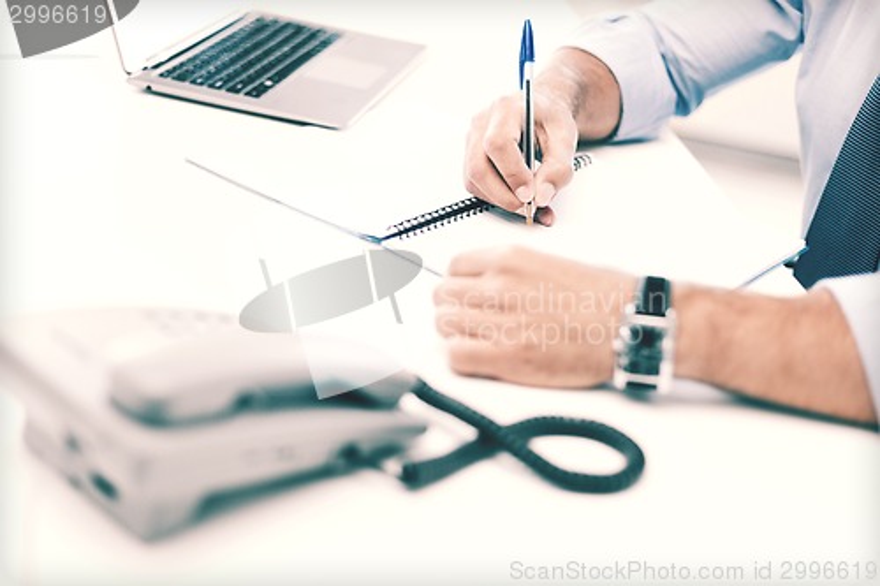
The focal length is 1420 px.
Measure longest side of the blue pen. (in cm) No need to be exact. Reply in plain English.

The object referred to as the blue pen is roughly 13cm long.

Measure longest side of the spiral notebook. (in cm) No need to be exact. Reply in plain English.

The object referred to as the spiral notebook is roughly 40cm long.

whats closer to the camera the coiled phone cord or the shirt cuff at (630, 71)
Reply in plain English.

Of the coiled phone cord and the shirt cuff at (630, 71), nearest the camera position is the coiled phone cord.

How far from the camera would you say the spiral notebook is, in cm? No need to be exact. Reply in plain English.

The scene depth at the spiral notebook is 92cm.

